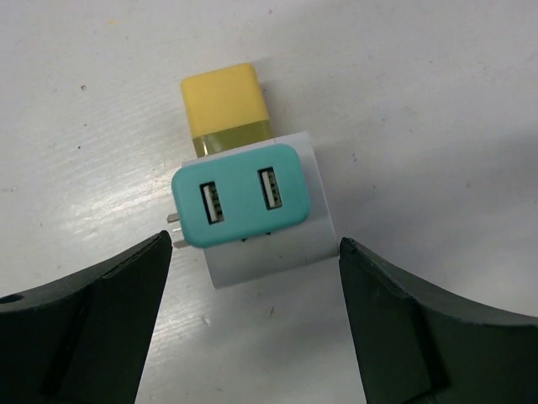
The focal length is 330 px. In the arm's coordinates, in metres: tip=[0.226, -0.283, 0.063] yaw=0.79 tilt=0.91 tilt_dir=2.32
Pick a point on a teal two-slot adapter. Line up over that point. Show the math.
Teal two-slot adapter: pixel (249, 194)
Going straight down, the gripper lands at: (254, 243)
Offset right in the image ≈ -0.003 m
Offset up in the image ≈ 0.020 m
Image right, in the arm's axes = (cos(yaw), sin(yaw)) = (cos(0.79), sin(0.79)) = (0.704, 0.710)
Image up, in the arm's axes = (-sin(yaw), cos(yaw)) = (-0.710, 0.704)
Move = offset right × image right + offset up × image up = -0.003 × (0.704, 0.710) + 0.020 × (-0.710, 0.704) = (-0.016, 0.012) m
Goal = tip + move = (0.226, -0.283) + (-0.016, 0.012) = (0.210, -0.271) m
Distance to move = √((-0.016)² + 0.012²) = 0.02000 m
Lined up before moving (within 0.02 m)? 0.02000 ≥ 0.02, so no
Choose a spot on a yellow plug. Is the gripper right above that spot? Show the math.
Yellow plug: pixel (224, 105)
Going straight down, the gripper lands at: (254, 243)
Offset right in the image ≈ -0.016 m
Offset up in the image ≈ 0.069 m
Image right, in the arm's axes = (cos(yaw), sin(yaw)) = (cos(0.79), sin(0.79)) = (0.704, 0.710)
Image up, in the arm's axes = (-sin(yaw), cos(yaw)) = (-0.710, 0.704)
Move = offset right × image right + offset up × image up = -0.016 × (0.704, 0.710) + 0.069 × (-0.710, 0.704) = (-0.060, 0.037) m
Goal = tip + move = (0.226, -0.283) + (-0.060, 0.037) = (0.166, -0.246) m
Distance to move = √((-0.060)² + 0.037²) = 0.070 m
Lined up (within 0.02 m)? 0.070 ≥ 0.02, so no
